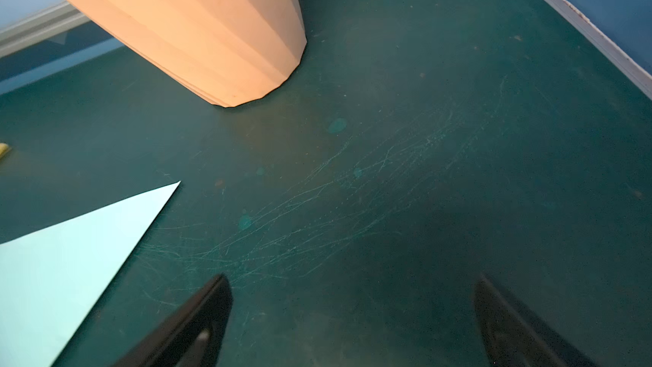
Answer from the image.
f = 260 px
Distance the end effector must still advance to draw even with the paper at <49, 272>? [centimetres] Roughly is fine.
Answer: 12
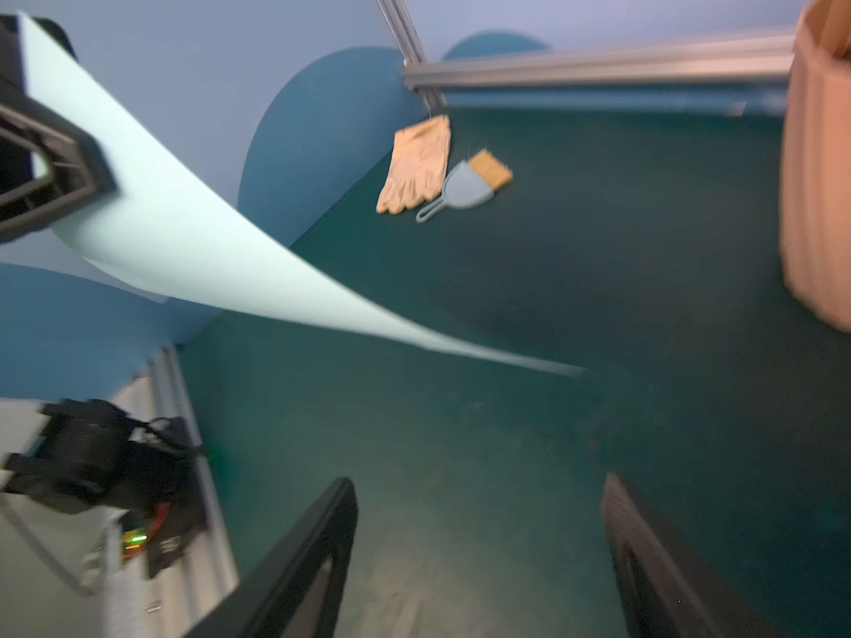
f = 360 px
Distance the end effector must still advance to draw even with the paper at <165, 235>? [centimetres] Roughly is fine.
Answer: 7
